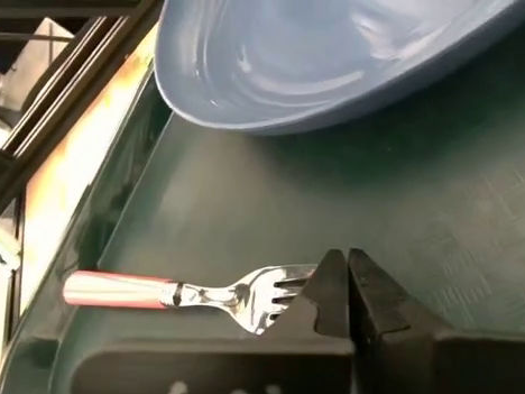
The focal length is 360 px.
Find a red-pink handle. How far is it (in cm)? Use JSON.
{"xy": [94, 287], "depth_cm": 19.6}
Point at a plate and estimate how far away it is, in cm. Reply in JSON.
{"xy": [277, 66], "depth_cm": 19.3}
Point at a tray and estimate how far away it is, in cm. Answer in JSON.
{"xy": [486, 184], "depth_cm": 11.7}
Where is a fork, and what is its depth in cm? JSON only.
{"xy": [255, 299], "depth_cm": 14.4}
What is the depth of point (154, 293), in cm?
17.6
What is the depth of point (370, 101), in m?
0.12
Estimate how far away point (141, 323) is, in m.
0.19
